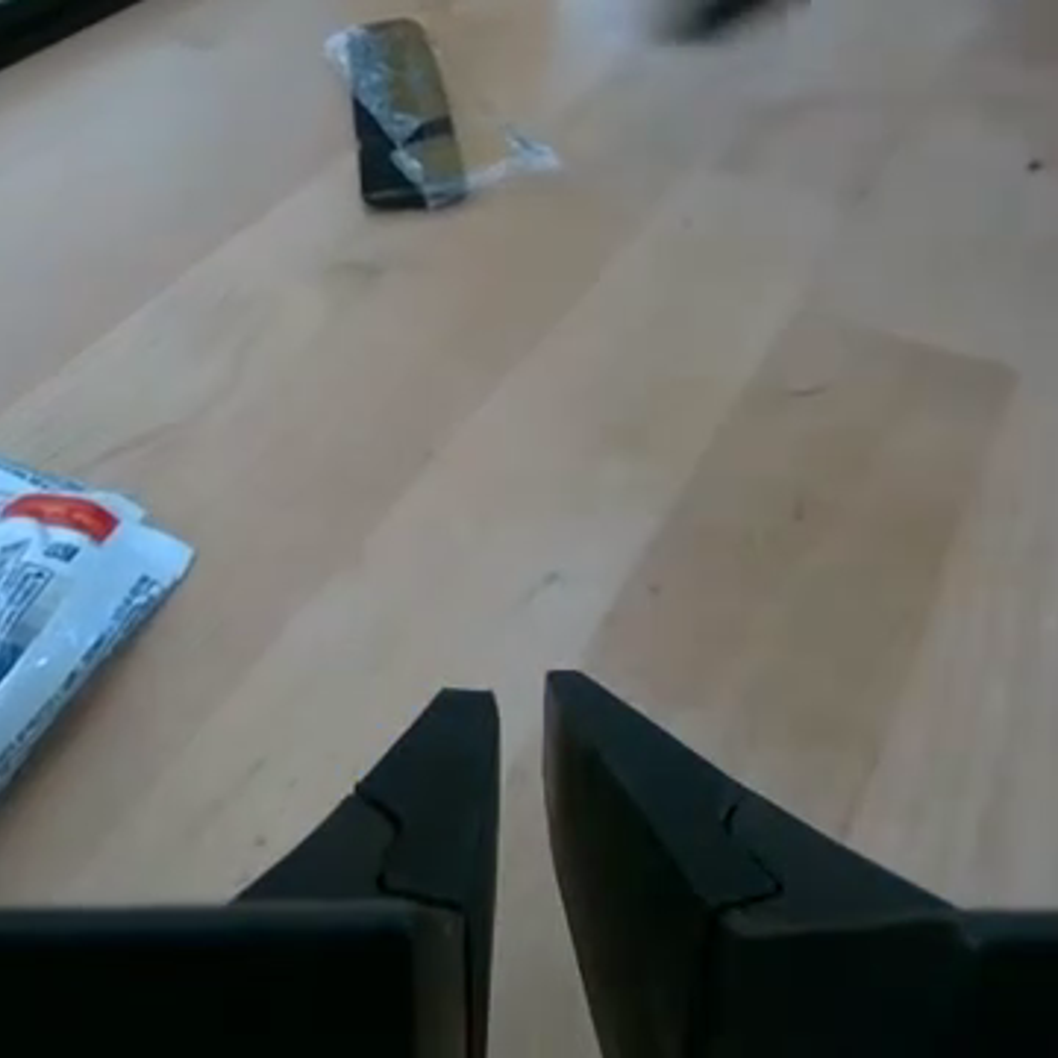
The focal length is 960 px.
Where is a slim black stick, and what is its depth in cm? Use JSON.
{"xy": [398, 121], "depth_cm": 29.0}
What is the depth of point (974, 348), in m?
0.209
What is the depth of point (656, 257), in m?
0.239
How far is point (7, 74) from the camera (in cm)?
34.7
